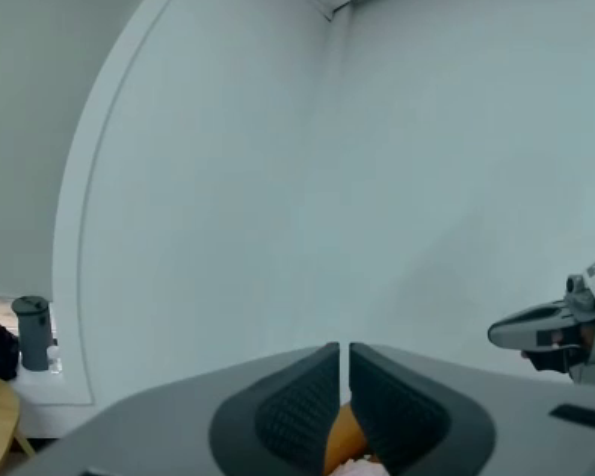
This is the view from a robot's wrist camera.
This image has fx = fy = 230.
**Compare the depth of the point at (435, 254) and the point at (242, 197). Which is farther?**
point at (242, 197)

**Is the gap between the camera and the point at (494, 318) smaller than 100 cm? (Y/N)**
Y.

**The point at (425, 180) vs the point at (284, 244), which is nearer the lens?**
point at (425, 180)

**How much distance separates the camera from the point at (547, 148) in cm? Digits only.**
43

